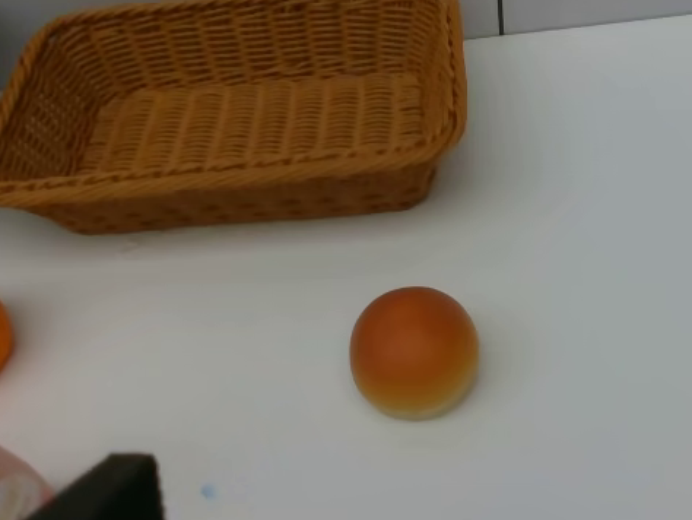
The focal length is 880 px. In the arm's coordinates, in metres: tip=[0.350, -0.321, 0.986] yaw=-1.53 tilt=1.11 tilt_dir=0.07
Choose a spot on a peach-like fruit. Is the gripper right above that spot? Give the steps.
Peach-like fruit: pixel (413, 352)
Where the gripper would land: below the image
Offset right in the image: about -0.031 m
Offset up in the image: about 0.186 m
Image right, in the arm's axes = (cos(yaw), sin(yaw)) = (cos(-1.53), sin(-1.53)) = (0.041, -0.999)
Image up, in the arm's axes = (-sin(yaw), cos(yaw)) = (0.999, 0.041)
Move = offset right * image right + offset up * image up = -0.031 * (0.041, -0.999) + 0.186 * (0.999, 0.041) = (0.185, 0.039) m
Target = tip + move = (0.350, -0.321) + (0.185, 0.039) = (0.535, -0.282) m
Length of the move = sqrt(0.185^2 + 0.039^2) = 0.189 m
Lined up (within 0.02 m)? 0.189 >= 0.02, so no
